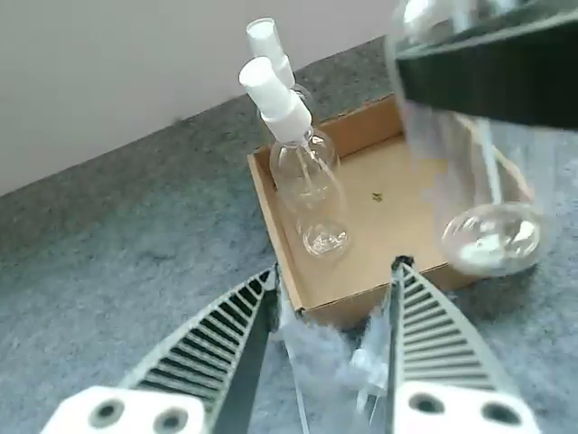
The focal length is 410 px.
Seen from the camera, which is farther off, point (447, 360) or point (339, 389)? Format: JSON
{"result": "point (339, 389)"}
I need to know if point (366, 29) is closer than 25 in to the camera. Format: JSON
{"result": true}
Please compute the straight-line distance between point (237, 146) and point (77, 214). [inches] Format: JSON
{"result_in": 6.8}
